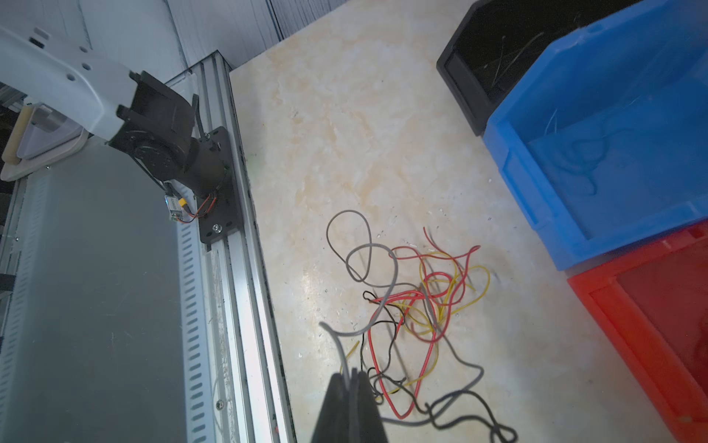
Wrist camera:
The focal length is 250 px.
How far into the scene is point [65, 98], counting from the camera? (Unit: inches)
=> Around 9.1 inches
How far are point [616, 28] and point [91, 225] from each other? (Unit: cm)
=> Around 74.9 centimeters
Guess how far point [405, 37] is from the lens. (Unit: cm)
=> Around 39.6 centimeters
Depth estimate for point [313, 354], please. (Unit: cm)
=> Around 28.8 centimeters
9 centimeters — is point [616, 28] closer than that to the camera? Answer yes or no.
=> No
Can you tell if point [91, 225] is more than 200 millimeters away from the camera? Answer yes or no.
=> Yes
